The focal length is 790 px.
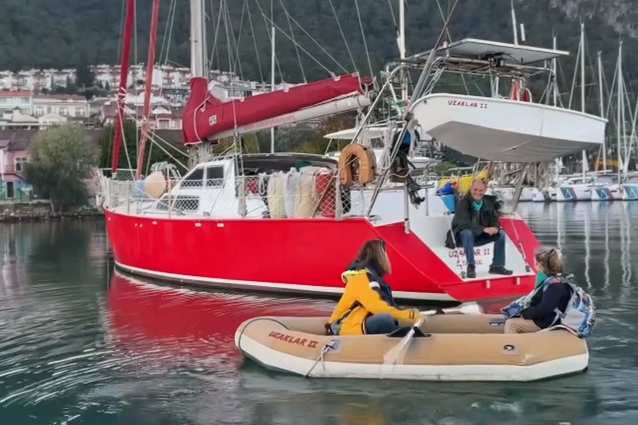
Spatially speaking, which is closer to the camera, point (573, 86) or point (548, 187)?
point (548, 187)

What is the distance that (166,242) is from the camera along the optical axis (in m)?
14.9

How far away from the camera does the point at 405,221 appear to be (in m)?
11.6

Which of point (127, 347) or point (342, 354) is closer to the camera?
point (342, 354)

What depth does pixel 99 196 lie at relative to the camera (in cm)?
2130

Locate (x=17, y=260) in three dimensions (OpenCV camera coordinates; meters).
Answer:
(-8.36, 1.35, 21.91)

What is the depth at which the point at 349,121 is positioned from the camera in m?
48.1

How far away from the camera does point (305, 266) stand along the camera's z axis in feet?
41.5

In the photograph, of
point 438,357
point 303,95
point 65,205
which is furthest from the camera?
point 65,205

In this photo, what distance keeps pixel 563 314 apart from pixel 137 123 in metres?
11.6

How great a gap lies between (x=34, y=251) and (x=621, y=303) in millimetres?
19319

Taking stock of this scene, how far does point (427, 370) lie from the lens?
7672 mm

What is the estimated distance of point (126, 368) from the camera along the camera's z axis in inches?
340

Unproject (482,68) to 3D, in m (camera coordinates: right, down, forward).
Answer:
(2.42, -2.14, 11.66)

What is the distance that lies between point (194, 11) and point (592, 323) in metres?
11.0

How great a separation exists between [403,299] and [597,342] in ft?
10.7

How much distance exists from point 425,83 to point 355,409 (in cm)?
551

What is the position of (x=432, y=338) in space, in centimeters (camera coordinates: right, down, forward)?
(112, 124, 779)

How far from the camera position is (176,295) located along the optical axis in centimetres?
1366

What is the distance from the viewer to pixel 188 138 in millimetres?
16125

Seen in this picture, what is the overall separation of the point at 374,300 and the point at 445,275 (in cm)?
378

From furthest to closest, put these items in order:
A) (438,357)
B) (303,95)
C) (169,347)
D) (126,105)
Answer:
(126,105), (303,95), (169,347), (438,357)
